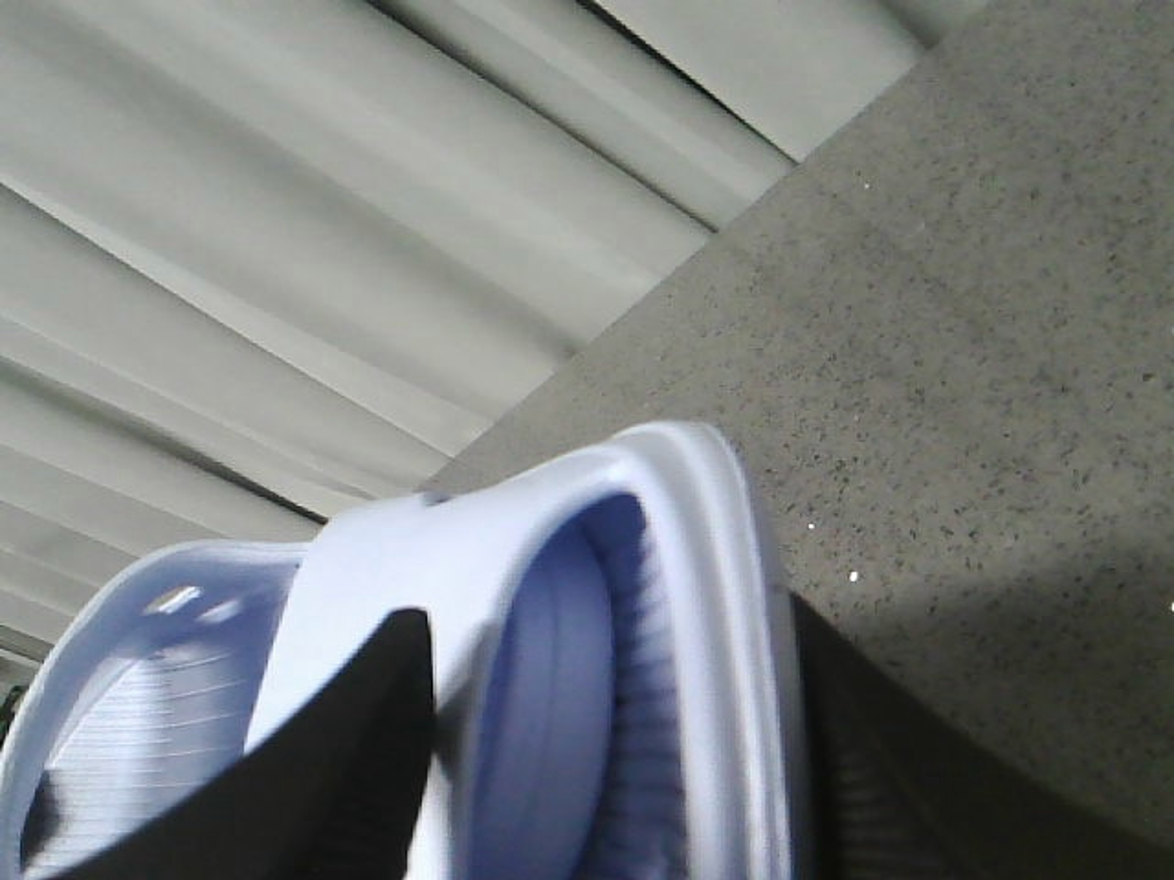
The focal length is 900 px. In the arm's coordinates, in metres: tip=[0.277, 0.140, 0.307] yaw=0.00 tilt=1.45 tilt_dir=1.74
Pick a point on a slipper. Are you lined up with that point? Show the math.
Slipper: at (725, 550)
Spot straight below the gripper: (659, 695)
Error right in the image ≈ 0.023 m
Error up in the image ≈ 0.003 m
Image right, in the arm's axes = (cos(yaw), sin(yaw)) = (cos(0.00), sin(0.00)) = (1.000, 0.000)
Image up, in the arm's axes = (-sin(yaw), cos(yaw)) = (0.000, 1.000)
Move = error right × image right + error up × image up = 0.023 × (1.000, 0.000) + 0.003 × (0.000, 1.000) = (0.023, 0.003) m
Goal = tip + move = (0.277, 0.140) + (0.023, 0.003) = (0.300, 0.143) m
Length of the move = √(0.023² + 0.003²) = 0.023 m
Lined up (within 0.02 m)? 0.023 ≥ 0.02, so no
